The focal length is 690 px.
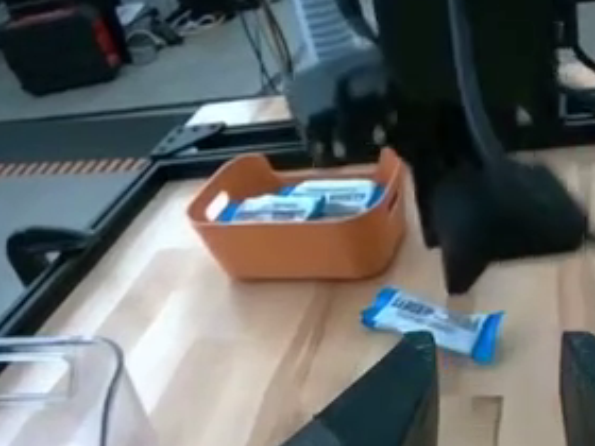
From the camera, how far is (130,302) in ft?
1.851

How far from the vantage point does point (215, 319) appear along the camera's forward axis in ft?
1.681

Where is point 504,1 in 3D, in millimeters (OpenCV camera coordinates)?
(70, -75, 226)

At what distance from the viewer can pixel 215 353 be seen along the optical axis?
48.0cm

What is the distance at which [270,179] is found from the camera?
0.587m

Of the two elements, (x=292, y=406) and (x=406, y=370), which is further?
(x=292, y=406)

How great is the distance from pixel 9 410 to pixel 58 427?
1.96 inches

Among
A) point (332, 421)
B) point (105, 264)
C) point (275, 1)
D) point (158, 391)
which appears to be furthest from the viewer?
point (275, 1)

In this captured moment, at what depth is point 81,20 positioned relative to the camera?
3.913 m

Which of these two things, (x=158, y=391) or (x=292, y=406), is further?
(x=158, y=391)

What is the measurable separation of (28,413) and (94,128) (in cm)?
319.4

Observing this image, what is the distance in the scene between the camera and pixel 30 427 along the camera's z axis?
47.5 cm

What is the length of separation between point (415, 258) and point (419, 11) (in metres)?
0.293

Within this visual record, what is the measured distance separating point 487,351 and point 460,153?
5.72 inches

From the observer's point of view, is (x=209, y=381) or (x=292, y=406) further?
(x=209, y=381)

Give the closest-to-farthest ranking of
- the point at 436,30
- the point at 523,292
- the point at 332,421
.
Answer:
the point at 332,421
the point at 436,30
the point at 523,292

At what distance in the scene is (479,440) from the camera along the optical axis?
13.79 inches

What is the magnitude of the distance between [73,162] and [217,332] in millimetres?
2913

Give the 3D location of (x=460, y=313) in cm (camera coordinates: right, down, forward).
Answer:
(10.5, 5.8, 43.4)

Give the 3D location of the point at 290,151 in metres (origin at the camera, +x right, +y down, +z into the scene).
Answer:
(-0.003, -0.067, 0.670)

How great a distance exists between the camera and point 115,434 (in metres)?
0.320

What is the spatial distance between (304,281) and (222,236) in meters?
0.068

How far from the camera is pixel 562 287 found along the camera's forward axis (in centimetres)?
42.6
